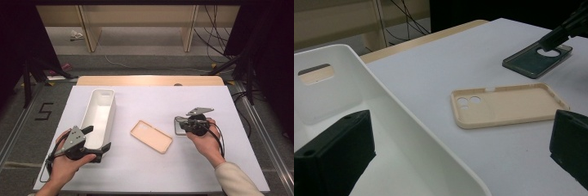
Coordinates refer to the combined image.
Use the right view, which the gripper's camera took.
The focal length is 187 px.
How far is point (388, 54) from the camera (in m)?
0.498
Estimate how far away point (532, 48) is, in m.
0.442
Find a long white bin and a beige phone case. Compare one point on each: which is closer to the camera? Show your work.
Long white bin: at (394, 103), depth ≈ 16.4 cm
Beige phone case: at (509, 106), depth ≈ 29.1 cm
Compare the depths: 16.4 < 29.1
Answer: long white bin
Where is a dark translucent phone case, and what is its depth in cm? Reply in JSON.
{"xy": [534, 62], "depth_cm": 39.0}
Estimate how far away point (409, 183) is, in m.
0.195
